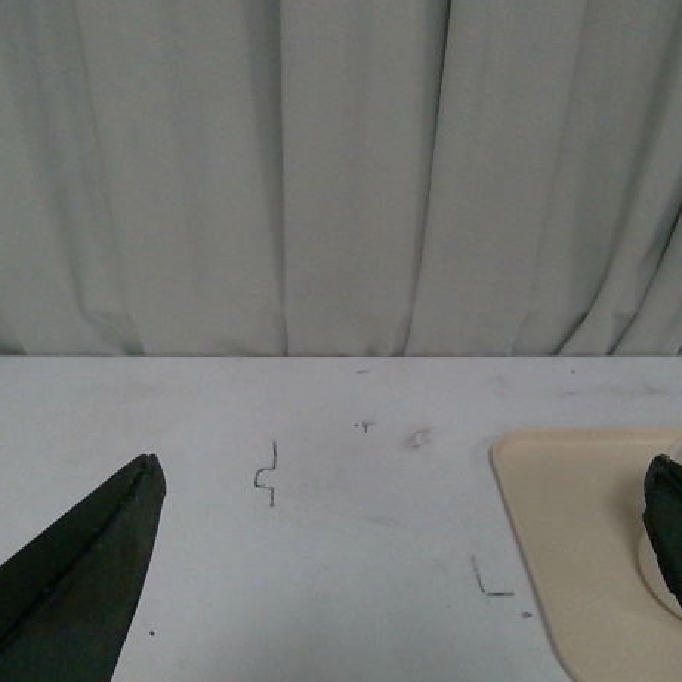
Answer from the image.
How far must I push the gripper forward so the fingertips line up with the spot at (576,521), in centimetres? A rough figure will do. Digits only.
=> 22
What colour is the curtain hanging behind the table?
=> Grey
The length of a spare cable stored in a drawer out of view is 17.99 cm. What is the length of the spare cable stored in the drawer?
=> 17.99 cm
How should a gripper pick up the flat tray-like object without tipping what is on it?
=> Grip its edge and keep it level
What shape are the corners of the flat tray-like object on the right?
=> Rounded
